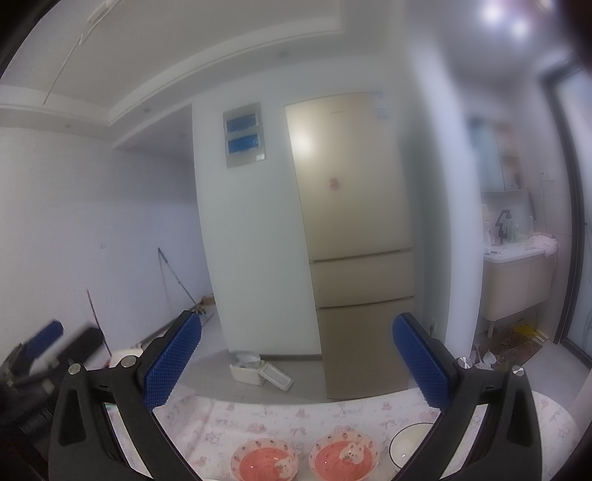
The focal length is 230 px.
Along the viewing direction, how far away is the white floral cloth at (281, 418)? approximately 429 mm
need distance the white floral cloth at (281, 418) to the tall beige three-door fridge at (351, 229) approximately 837 mm
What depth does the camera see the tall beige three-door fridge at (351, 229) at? approximately 1038 mm
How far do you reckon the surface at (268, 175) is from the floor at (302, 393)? approximately 1593 mm
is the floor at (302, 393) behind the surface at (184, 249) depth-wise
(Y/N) N
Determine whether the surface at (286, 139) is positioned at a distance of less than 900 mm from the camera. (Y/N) N
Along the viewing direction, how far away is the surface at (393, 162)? approximately 954 mm
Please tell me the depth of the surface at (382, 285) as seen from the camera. approximately 1045 mm
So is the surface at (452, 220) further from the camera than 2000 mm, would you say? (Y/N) N
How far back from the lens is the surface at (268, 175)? approximately 1605 mm
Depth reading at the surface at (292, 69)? approximately 1435 mm
